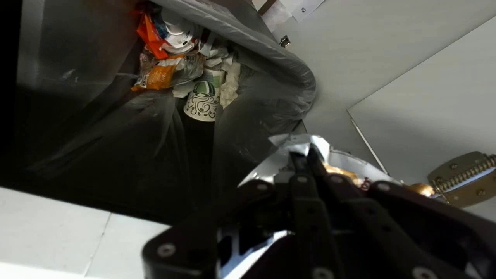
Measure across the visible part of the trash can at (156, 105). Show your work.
Actual size ≈ 41.1 cm
Edge pixels: (16, 87), (296, 123)
Apparent size = √((296 - 16)² + (123 - 87)²) = 282 px
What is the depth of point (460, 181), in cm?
24.1
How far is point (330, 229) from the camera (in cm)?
8.8
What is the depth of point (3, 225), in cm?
12.6
